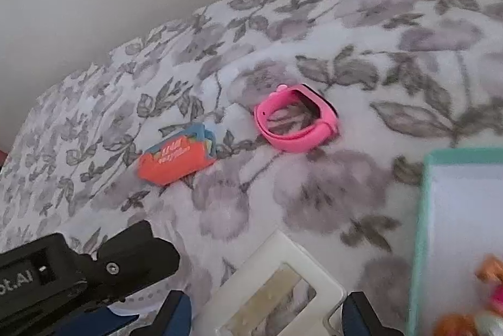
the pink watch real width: 49 mm
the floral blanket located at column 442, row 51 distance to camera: 201 mm
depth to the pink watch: 217 mm
